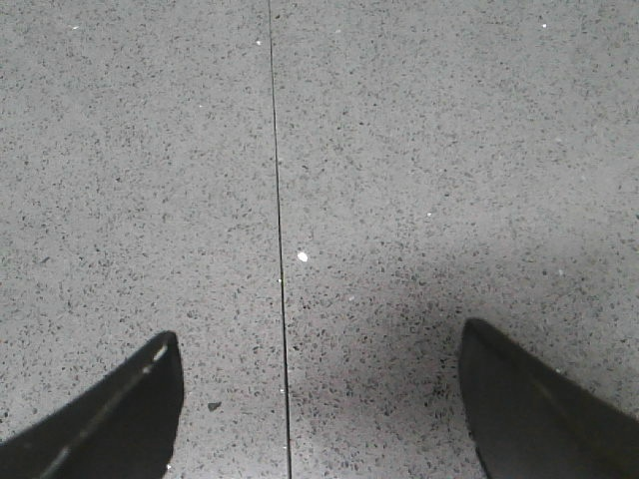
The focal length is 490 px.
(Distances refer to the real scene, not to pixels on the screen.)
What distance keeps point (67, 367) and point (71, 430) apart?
10.01 inches

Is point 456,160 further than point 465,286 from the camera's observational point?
Yes

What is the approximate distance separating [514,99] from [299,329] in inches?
8.24

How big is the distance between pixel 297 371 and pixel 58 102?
0.871 ft

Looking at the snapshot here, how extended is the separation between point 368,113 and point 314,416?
19.9 cm

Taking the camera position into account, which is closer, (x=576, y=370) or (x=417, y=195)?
(x=576, y=370)

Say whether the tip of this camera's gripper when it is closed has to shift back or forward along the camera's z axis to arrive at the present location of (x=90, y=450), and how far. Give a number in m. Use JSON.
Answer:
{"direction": "back", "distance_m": 0.045}

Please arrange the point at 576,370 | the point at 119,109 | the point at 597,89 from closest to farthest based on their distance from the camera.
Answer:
the point at 576,370, the point at 597,89, the point at 119,109

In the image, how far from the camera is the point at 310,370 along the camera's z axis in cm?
28.2

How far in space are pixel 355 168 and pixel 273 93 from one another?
85 mm

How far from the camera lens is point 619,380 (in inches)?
10.46

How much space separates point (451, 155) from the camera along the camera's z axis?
0.322m

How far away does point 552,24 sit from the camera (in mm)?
351

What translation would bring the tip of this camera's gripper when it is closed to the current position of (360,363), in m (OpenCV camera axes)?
(0.022, 0.046, 0.165)

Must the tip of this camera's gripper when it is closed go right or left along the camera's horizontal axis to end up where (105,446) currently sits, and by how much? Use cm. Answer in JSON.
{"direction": "left", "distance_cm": 3.5}

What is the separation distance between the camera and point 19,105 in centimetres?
37.0

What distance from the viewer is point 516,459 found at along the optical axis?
0.088 m

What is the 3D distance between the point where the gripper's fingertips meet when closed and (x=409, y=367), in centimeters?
17.5

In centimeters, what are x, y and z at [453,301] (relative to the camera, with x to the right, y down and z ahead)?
(8.0, 4.3, 28.9)

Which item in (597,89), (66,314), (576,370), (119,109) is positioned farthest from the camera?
(119,109)

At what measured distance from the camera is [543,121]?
32.5 centimetres

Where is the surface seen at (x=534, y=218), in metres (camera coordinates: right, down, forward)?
(0.133, -0.006, 0.302)

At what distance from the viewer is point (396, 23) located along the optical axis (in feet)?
1.196

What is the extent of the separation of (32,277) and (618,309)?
1.164 ft

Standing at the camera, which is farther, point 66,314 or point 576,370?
point 66,314

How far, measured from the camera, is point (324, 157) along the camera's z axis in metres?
0.331

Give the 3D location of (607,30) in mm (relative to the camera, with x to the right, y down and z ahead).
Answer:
(203, -138, 345)
